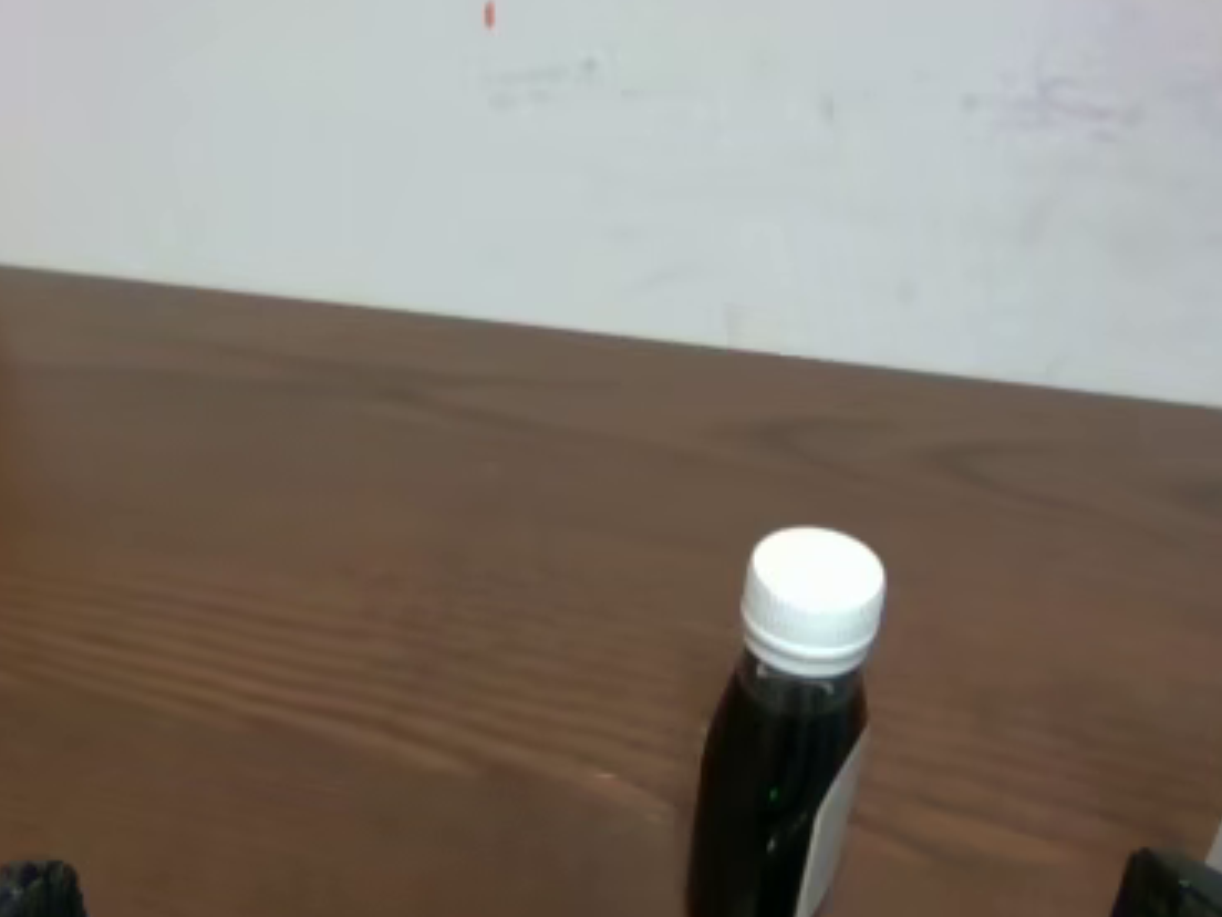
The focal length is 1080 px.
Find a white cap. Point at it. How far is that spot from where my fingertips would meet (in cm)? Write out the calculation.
Where the fingertips would meet: pixel (566, 913), depth: about 9.5 cm
White cap: pixel (815, 576), depth: about 23.0 cm
Forward = object depth - fingertip depth = 23.0 - 9.5 = 13.5 cm
Right of the fingertips: about 5.1 cm
Down from the fingertips: about -2.4 cm
Straight-line distance = sqrt(forward^2 + right^2 + down^2) = sqrt(13.5^2 + 5.1^2 + (-2.4)^2) = 14.6 cm
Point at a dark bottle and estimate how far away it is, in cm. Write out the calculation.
Pixel: (791, 712)
Edges: (713, 727), (858, 763)
Apparent span = sqrt((858 - 713)^2 + (763 - 727)^2) = 149 px
Real span: about 3.4 cm
Depth = focal length * real span / apparent span = 1080 * 3.4 / 149 = 24.6 cm
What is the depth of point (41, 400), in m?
0.54
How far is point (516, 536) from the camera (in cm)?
44.2
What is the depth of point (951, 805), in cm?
32.4
